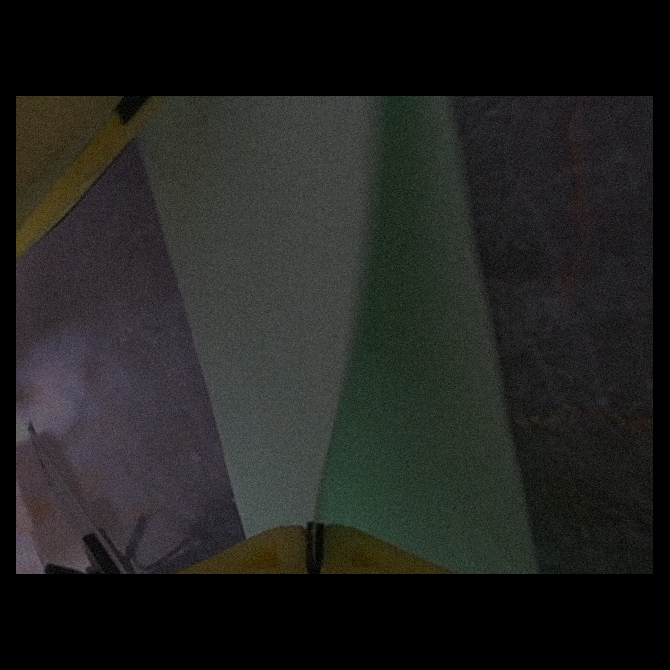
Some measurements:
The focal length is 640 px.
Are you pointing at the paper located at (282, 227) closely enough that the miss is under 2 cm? no
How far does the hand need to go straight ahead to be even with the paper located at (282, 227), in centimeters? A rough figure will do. 4 cm
